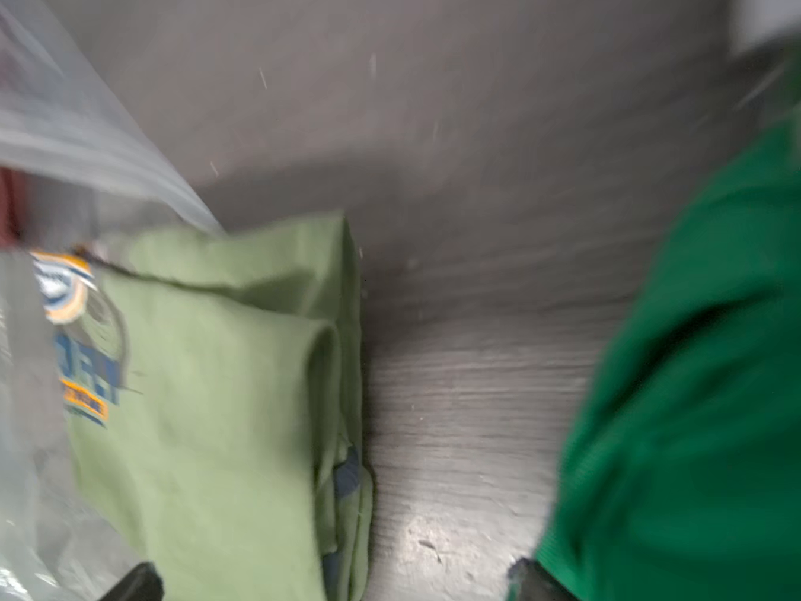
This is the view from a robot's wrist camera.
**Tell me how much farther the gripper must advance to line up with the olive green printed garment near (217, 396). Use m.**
~0.049 meters.

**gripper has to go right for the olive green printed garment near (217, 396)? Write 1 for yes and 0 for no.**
0

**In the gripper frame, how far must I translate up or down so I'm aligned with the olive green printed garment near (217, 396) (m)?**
Up by 0.016 meters.

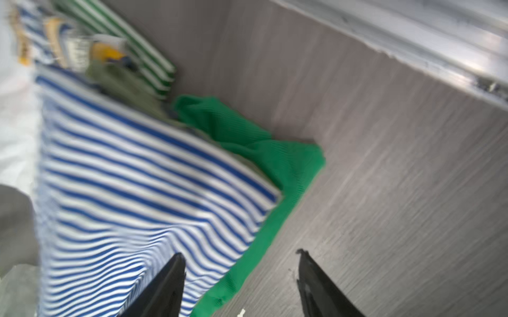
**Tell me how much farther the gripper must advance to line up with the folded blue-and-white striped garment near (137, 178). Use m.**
~0.036 meters.

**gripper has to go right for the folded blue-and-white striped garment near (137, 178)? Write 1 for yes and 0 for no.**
0

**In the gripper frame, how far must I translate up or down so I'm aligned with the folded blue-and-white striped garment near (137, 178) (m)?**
Up by 0.025 meters.

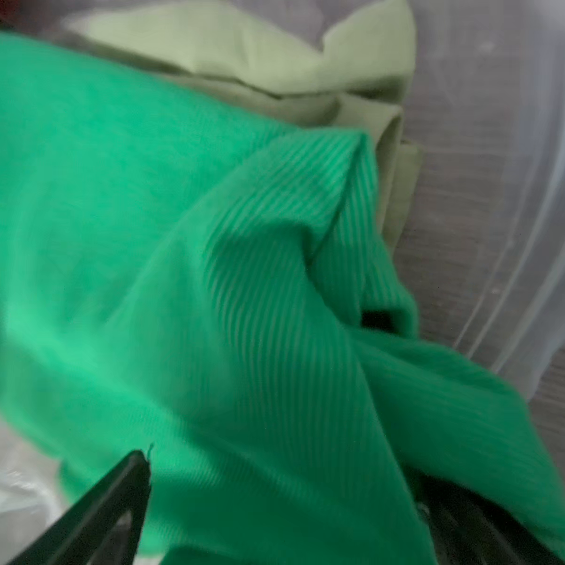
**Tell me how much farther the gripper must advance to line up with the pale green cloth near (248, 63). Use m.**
~0.051 meters.

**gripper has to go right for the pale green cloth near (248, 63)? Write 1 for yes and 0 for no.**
0

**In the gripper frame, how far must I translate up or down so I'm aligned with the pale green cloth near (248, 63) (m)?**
Up by 0.101 meters.

